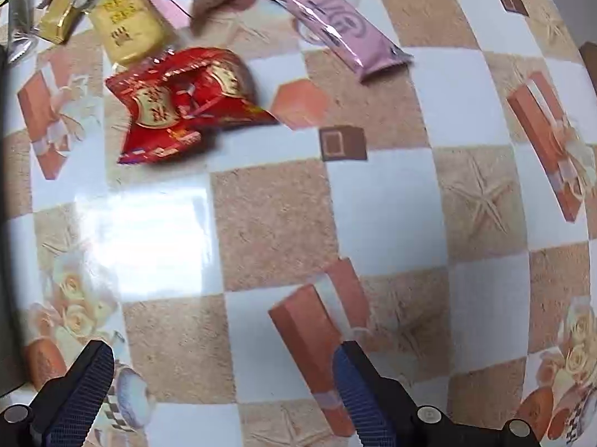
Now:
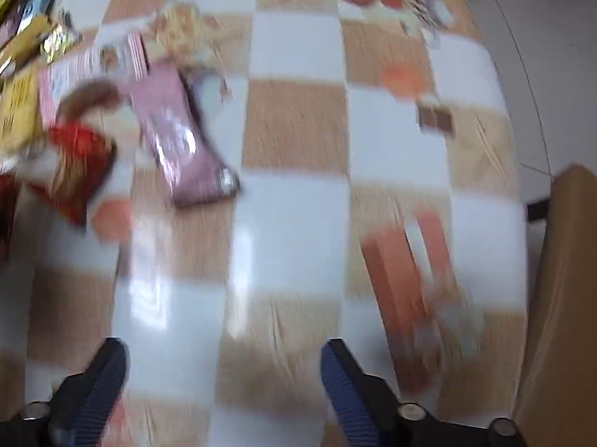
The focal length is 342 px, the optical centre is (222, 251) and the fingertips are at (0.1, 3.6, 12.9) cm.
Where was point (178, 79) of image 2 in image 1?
out of view
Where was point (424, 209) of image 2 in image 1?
[533, 71]
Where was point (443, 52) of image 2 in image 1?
out of view
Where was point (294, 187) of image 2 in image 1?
[448, 58]
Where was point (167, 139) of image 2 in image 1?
[336, 21]
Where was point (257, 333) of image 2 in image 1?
[466, 181]
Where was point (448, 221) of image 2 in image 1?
[550, 79]
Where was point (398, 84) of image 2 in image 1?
out of view
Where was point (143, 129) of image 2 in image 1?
[300, 18]
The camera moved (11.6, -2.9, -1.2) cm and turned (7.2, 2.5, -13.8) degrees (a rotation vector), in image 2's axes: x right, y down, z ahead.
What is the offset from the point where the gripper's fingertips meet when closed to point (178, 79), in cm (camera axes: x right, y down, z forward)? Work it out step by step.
Same point in image 1: out of view, so can't triangulate
Depth by eye ≈ 19.3 cm
Right of the camera ≈ -2.7 cm
Down from the camera ≈ -10.8 cm
Offset = (right, down, depth) − fingertips = (-2.7, -10.8, 19.3) − (0.1, 3.6, 12.9) = (-2.8, -14.4, 6.4) cm
Between the fingers? no
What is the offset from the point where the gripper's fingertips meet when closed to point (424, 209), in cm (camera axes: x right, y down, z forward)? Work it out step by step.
Same point in image 1: (533, 71)
Lens distortion: too large to triangulate
Depth by eye ≈ 16.5 cm
Right of the camera ≈ 11.2 cm
Down from the camera ≈ -2.3 cm
Offset = (right, down, depth) − fingertips = (11.2, -2.3, 16.5) − (0.1, 3.6, 12.9) = (11.1, -5.9, 3.6) cm
Between the fingers? no
